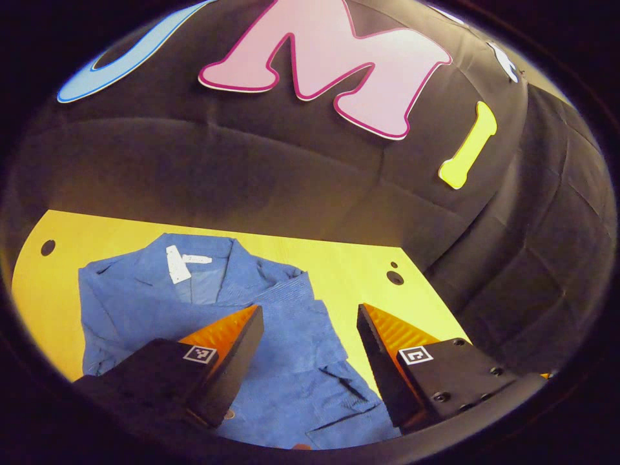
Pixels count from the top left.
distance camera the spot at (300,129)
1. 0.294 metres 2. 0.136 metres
1
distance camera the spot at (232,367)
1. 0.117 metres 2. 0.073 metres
2
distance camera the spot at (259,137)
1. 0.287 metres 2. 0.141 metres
1
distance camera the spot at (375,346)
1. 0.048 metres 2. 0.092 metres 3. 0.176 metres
2
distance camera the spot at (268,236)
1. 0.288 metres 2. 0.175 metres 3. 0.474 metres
3
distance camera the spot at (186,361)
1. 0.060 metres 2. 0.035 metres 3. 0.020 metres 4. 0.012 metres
1
